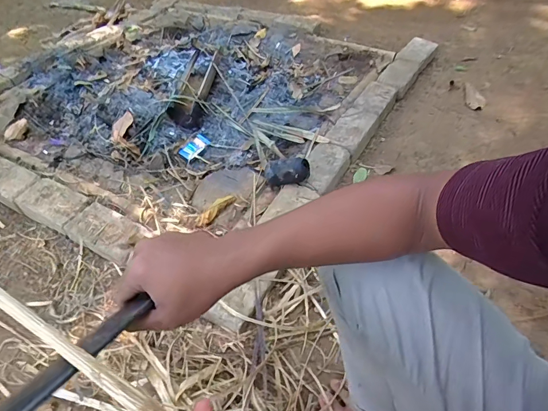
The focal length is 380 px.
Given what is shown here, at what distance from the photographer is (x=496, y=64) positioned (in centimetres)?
155.7

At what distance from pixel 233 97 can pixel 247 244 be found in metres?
1.129

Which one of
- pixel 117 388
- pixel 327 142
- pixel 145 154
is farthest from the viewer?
pixel 145 154

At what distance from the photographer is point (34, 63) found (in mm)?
1627

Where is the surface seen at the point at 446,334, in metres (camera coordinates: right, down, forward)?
(0.183, 0.137, 0.407)

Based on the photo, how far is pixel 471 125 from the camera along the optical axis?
4.253 feet

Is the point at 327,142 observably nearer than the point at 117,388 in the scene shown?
No

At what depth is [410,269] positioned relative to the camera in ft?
1.354

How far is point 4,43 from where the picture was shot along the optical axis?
2098mm

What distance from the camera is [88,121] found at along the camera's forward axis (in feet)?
4.715

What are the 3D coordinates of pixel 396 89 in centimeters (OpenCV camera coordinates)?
(43.6, -41.5, 136.5)

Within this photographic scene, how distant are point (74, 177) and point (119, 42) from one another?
100.0 centimetres

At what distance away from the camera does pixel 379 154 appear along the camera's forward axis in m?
1.206

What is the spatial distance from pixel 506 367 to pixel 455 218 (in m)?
0.205

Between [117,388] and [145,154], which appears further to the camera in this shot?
[145,154]

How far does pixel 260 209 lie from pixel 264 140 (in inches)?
13.70

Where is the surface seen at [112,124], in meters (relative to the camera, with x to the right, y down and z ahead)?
(-0.577, -0.287, 1.340)

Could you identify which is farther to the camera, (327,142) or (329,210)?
(327,142)

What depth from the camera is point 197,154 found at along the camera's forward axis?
126.7cm

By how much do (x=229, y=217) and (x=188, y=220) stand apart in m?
0.104

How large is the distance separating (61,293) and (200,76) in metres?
0.945

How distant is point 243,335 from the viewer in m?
0.756

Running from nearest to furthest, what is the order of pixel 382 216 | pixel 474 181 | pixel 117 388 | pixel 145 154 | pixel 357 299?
pixel 117 388, pixel 474 181, pixel 382 216, pixel 357 299, pixel 145 154
